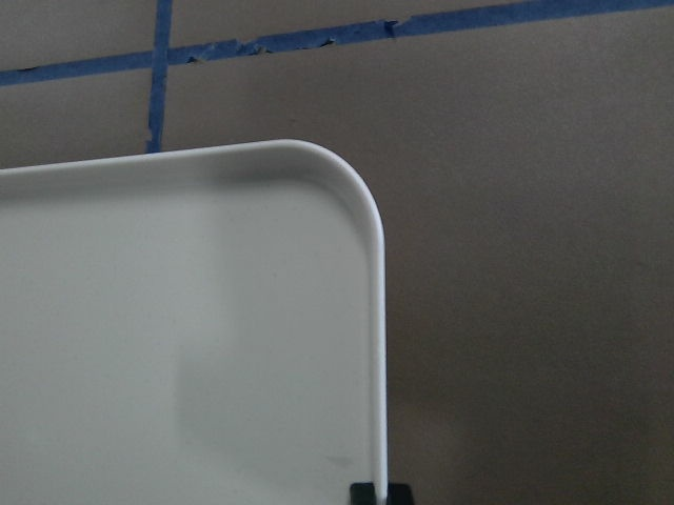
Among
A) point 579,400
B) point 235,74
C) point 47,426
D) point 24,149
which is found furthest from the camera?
point 24,149

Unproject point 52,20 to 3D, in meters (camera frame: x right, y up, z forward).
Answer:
(-0.176, 0.142, 0.299)

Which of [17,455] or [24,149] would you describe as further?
[24,149]

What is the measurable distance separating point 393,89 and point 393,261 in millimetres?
82

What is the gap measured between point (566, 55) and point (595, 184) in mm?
59

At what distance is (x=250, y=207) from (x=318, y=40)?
0.321ft

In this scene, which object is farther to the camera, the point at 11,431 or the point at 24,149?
the point at 24,149

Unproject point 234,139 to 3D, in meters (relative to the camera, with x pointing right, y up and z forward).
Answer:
(-0.054, 0.058, 0.252)

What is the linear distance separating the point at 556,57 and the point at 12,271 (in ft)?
0.88

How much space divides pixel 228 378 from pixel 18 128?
21.9 centimetres

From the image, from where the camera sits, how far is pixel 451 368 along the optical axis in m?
0.21

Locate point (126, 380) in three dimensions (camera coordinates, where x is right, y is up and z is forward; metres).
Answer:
(-0.092, -0.056, 0.211)

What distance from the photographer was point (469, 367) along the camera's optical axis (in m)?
0.21

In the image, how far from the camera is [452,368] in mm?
209

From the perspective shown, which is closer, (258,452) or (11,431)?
(258,452)

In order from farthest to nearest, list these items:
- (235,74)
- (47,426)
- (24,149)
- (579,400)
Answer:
(24,149)
(235,74)
(47,426)
(579,400)

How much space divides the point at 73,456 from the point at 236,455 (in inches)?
3.06

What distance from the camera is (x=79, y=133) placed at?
28.2 cm

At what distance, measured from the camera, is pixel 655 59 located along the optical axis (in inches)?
7.90

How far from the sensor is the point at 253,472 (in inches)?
7.66

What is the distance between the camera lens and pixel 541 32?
0.21 m

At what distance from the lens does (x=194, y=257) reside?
0.685 feet

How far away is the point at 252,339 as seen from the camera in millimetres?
199
